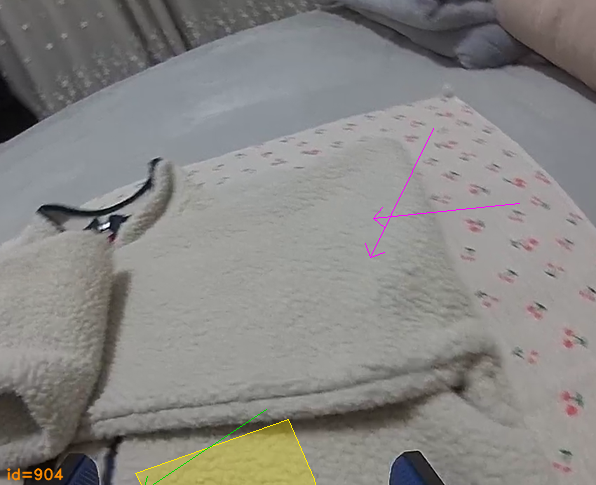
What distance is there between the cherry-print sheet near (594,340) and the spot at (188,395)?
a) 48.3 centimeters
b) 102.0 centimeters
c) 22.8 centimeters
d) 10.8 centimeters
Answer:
c) 22.8 centimeters
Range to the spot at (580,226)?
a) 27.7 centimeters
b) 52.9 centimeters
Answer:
a) 27.7 centimeters
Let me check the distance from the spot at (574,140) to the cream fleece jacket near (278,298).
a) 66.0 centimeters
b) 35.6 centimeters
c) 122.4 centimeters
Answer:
b) 35.6 centimeters
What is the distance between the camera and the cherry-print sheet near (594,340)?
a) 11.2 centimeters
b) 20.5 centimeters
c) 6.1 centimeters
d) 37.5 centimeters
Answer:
b) 20.5 centimeters
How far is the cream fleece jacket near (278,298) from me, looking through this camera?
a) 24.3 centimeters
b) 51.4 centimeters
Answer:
a) 24.3 centimeters
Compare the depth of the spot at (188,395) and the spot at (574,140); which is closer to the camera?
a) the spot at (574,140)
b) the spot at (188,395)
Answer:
b) the spot at (188,395)
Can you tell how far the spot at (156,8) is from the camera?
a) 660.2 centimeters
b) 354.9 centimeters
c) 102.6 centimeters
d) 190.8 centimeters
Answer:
d) 190.8 centimeters
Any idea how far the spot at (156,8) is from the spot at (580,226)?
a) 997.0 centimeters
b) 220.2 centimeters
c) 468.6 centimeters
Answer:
b) 220.2 centimeters
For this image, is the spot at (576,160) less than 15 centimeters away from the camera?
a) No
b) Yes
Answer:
a) No
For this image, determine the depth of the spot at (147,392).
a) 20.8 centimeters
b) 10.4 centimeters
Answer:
a) 20.8 centimeters
